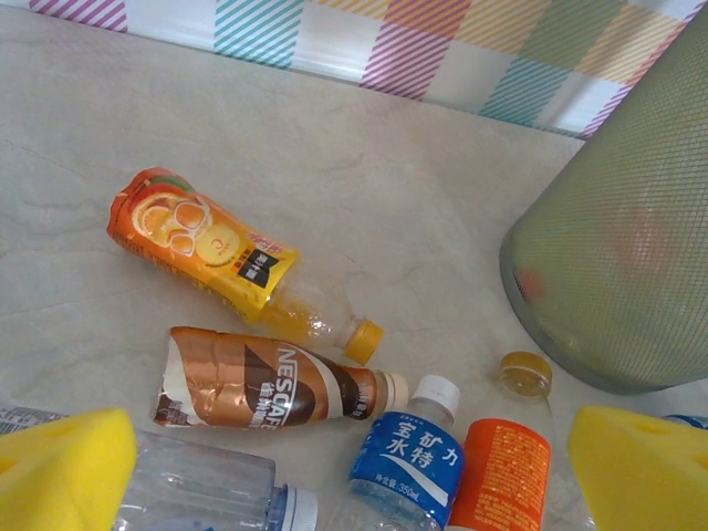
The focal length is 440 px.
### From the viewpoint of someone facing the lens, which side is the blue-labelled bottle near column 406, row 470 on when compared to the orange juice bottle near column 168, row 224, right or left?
left

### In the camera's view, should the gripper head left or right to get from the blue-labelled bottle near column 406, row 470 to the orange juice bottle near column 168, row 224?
left

